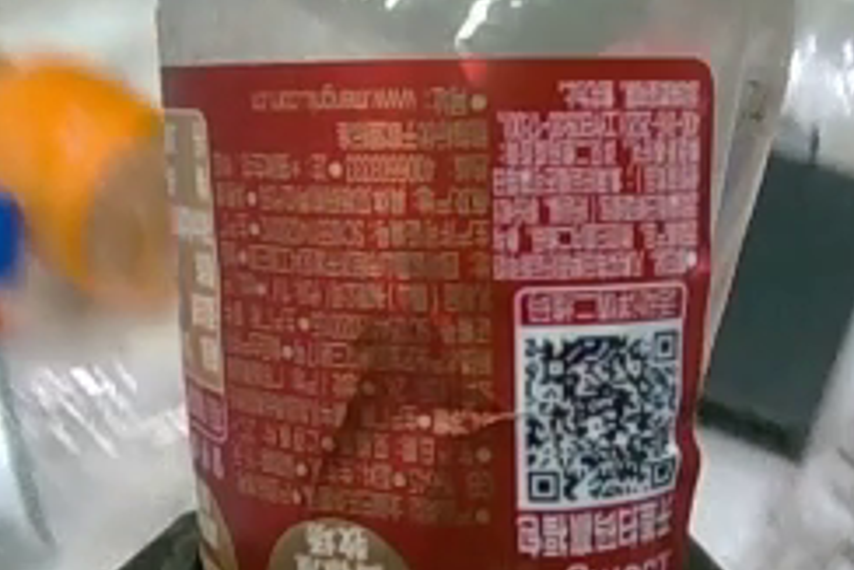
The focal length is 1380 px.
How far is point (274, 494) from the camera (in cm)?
10.9
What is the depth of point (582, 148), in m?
0.096
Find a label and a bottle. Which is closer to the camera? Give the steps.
Label: at (442, 257), depth ≈ 9.8 cm
Bottle: at (47, 131), depth ≈ 43.2 cm
Comparison: 9.8 < 43.2
Closer to the camera: label
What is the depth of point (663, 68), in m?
0.096
